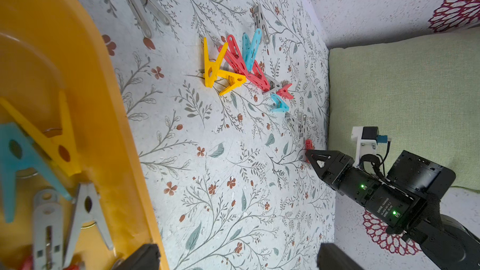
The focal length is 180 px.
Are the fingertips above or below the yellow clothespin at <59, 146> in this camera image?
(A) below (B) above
(A)

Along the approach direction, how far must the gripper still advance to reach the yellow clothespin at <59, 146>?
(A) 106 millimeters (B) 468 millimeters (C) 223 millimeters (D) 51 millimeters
(D)

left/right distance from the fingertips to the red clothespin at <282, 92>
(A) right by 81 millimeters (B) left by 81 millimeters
(A)

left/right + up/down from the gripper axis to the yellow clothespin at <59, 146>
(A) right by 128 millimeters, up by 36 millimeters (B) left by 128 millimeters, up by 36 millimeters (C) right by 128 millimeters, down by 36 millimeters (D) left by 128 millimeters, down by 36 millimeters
(B)

